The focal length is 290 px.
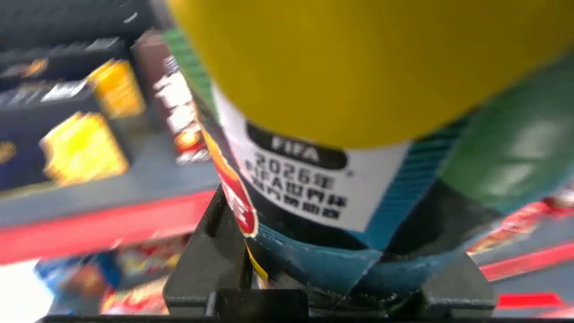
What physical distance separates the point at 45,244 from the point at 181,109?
19.7 centimetres

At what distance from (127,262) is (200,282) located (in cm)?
67.7

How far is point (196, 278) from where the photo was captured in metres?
0.073

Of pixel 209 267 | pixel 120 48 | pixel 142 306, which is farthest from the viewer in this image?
pixel 142 306

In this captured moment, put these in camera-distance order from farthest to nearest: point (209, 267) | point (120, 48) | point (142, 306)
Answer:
1. point (142, 306)
2. point (120, 48)
3. point (209, 267)

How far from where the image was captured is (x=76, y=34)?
17.52 inches

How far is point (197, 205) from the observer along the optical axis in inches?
12.74

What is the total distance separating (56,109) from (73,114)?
15 mm

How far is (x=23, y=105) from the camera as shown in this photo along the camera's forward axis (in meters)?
0.275

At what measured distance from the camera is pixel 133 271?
66.3cm

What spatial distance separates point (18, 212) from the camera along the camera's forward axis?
1.005 ft

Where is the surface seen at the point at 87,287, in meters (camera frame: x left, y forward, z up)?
(0.425, 0.629, -0.260)

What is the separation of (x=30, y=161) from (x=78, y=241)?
9.8 centimetres

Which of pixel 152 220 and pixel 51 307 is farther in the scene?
pixel 51 307

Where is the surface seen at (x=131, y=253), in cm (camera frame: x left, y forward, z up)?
(32.8, 62.5, -18.6)

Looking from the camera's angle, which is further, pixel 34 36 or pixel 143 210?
pixel 34 36

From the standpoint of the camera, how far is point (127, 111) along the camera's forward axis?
44.0 cm

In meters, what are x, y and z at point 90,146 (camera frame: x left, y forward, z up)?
(0.209, 0.314, 0.020)

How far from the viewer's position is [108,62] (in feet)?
1.288

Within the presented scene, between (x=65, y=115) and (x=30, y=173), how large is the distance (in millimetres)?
86

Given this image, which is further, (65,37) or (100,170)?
(65,37)

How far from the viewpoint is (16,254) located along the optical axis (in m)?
0.300

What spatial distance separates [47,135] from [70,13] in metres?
0.243
